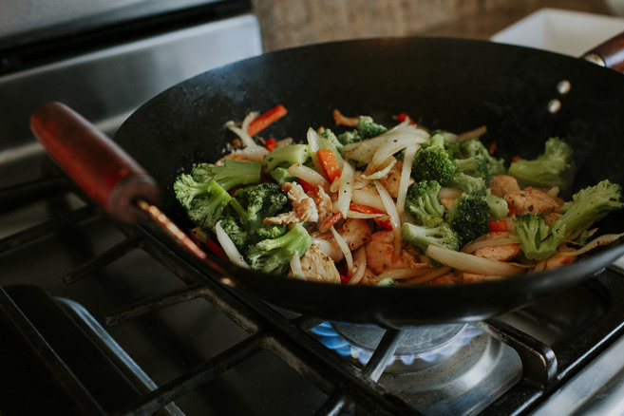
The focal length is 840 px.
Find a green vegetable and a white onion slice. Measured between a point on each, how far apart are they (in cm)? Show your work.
Green vegetable: pixel (590, 207), depth ≈ 47.7 cm
White onion slice: pixel (473, 262), depth ≈ 46.6 cm
Difference across the image ≈ 7.5 cm
Depth difference = 47.7 − 46.6 = 1.1 cm
Distance = √(difference across the image² + depth difference²) = √(7.5² + 1.1²) = 7.6 cm
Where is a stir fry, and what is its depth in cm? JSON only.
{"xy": [389, 204], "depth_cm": 50.9}
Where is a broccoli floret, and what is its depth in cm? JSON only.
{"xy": [546, 167], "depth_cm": 53.7}
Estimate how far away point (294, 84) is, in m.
0.58
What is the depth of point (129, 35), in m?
0.65
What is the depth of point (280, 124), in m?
0.58
